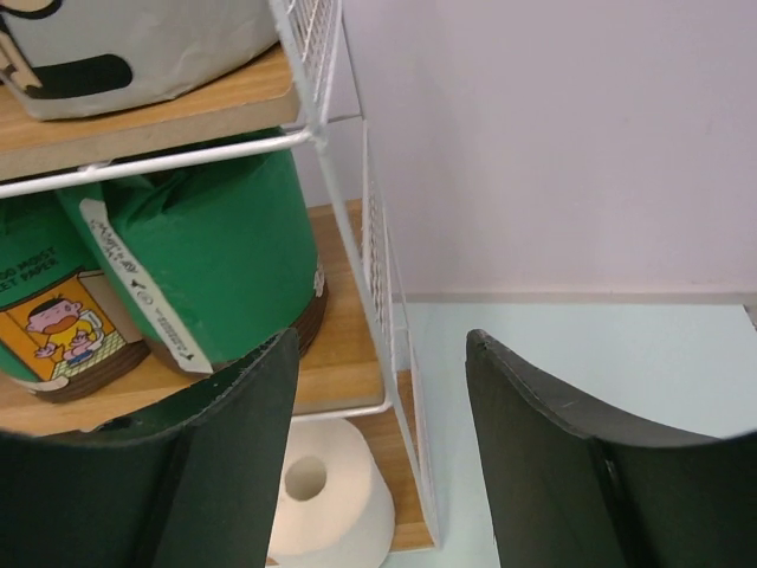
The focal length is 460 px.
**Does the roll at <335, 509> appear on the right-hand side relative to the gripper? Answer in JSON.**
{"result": false}

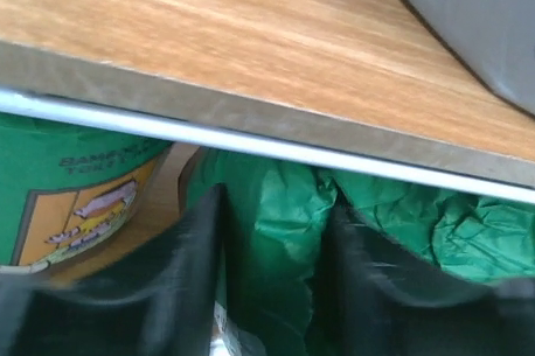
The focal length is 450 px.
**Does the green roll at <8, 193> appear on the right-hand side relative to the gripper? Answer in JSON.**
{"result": false}

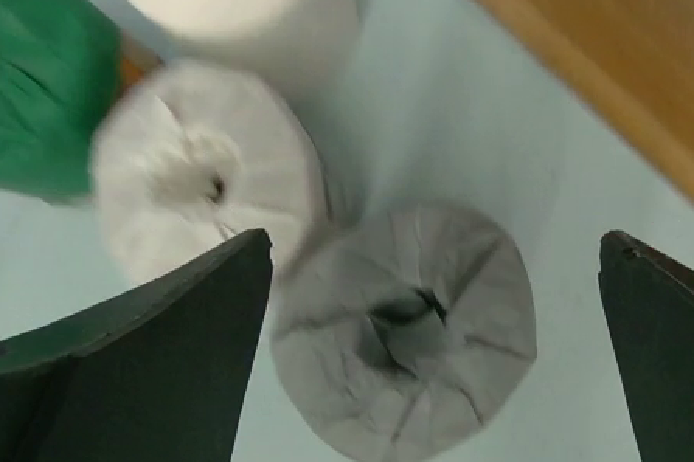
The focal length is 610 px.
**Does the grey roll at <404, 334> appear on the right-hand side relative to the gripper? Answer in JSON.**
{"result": false}

